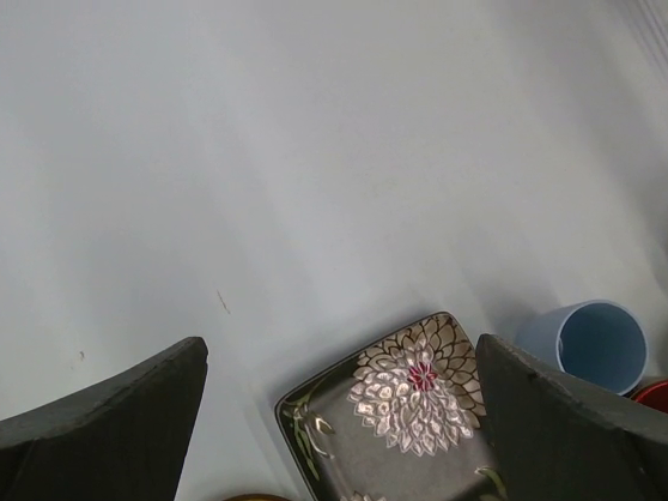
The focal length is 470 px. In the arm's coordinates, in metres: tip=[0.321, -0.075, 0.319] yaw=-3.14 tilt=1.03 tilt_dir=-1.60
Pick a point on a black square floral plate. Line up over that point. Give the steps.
Black square floral plate: at (387, 434)
Where the gripper would land: (325, 356)
Gap right in the picture ≈ 0.058 m
Gap up in the picture ≈ -0.073 m
Picture right, in the arm's axes = (cos(yaw), sin(yaw)) = (cos(-3.14), sin(-3.14)) = (-1.000, -0.002)
Picture up, in the arm's axes = (-sin(yaw), cos(yaw)) = (0.002, -1.000)
Move = gap right × picture right + gap up × picture up = 0.058 × (-1.000, -0.002) + (-0.073) × (0.002, -1.000) = (-0.058, 0.073) m
New position = tip + move = (0.321, -0.075) + (-0.058, 0.073) = (0.263, -0.002) m
Length of the move = √((-0.058)² + 0.073²) = 0.093 m
Lined up already (within 0.02 m)? 0.093 ≥ 0.02, so no
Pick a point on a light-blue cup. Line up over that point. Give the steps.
Light-blue cup: at (595, 340)
Where the gripper would land: (325, 356)
Gap right in the picture ≈ 0.237 m
Gap up in the picture ≈ 0.012 m
Picture right, in the arm's axes = (cos(yaw), sin(yaw)) = (cos(-3.14), sin(-3.14)) = (-1.000, -0.002)
Picture up, in the arm's axes = (-sin(yaw), cos(yaw)) = (0.002, -1.000)
Move = gap right × picture right + gap up × picture up = 0.237 × (-1.000, -0.002) + 0.012 × (0.002, -1.000) = (-0.237, -0.012) m
New position = tip + move = (0.321, -0.075) + (-0.237, -0.012) = (0.084, -0.087) m
Length of the move = √((-0.237)² + (-0.012)²) = 0.237 m
Lined up already (within 0.02 m)? 0.237 ≥ 0.02, so no
